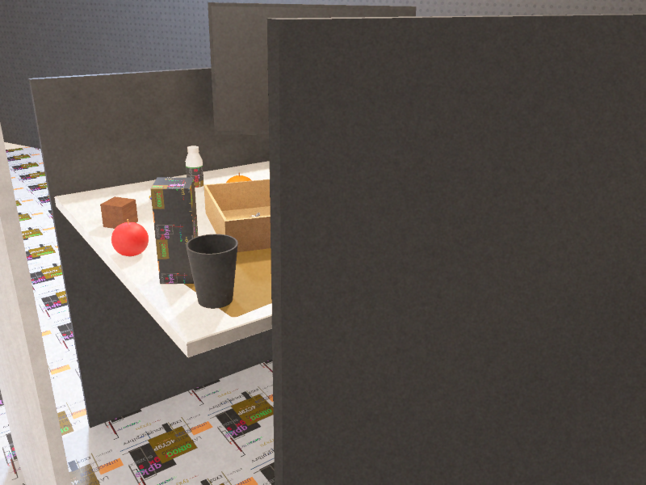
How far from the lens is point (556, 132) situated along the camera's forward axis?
829mm

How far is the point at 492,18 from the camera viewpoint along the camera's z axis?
678 mm

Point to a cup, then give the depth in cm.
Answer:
(213,268), 101.1 cm

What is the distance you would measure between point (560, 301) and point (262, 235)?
61.6 cm

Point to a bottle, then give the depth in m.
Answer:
(195, 167), 1.609 m

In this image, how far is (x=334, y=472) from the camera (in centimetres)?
79.0

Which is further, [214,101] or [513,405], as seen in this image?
[214,101]

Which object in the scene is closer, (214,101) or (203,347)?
(203,347)

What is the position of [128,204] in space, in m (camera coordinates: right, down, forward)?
(-0.456, -0.088, 1.383)

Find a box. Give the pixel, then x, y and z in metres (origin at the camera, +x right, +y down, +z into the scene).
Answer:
[174, 227], at (-0.275, -0.028, 1.090)

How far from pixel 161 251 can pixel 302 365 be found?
0.522m

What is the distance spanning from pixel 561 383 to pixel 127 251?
89.7 cm

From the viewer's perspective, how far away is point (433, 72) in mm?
650

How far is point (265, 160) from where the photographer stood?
6.365ft

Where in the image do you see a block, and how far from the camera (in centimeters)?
[119,212], 136.4 centimeters

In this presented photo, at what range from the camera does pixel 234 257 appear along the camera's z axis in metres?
1.033

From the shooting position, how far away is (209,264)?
3.300 feet

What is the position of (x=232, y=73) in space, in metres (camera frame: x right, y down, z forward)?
(-0.254, -0.477, 1.660)

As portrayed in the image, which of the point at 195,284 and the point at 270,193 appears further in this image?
the point at 195,284

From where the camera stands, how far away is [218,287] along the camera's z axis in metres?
1.032

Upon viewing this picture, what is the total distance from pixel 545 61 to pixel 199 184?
107.8 centimetres
